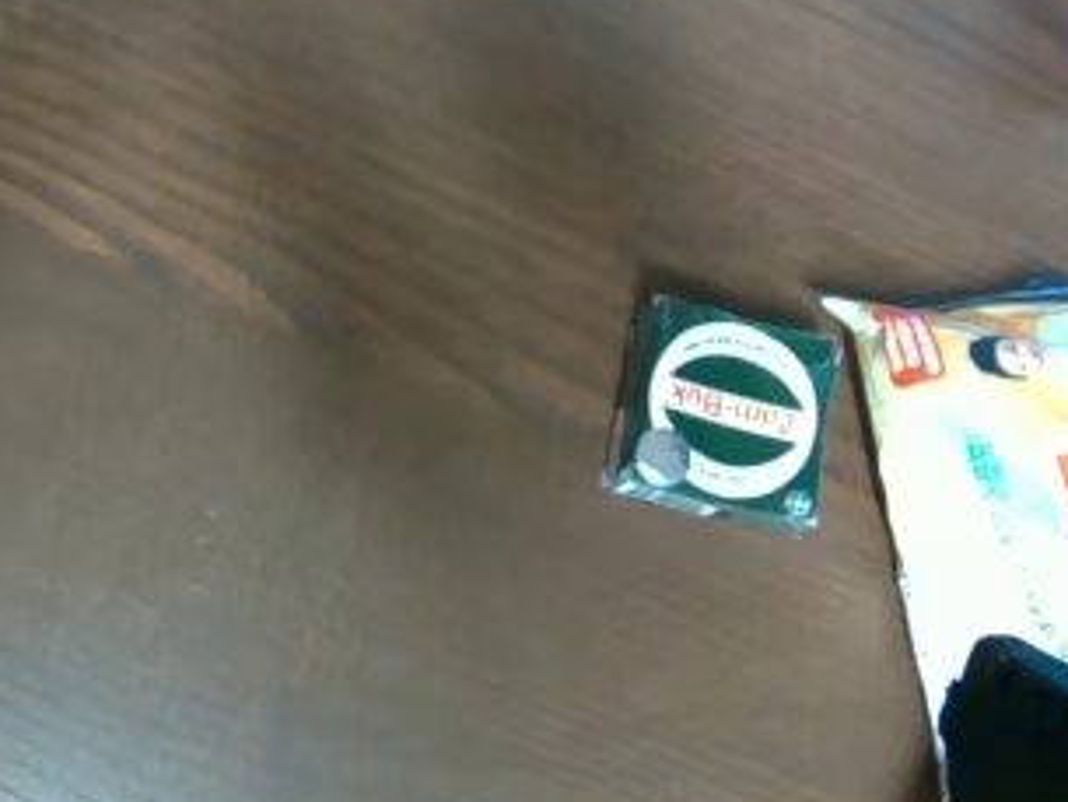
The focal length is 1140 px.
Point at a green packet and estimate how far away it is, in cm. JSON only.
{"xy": [723, 383], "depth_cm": 35.8}
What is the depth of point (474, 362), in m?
0.380
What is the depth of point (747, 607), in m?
0.367
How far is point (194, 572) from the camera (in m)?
0.351
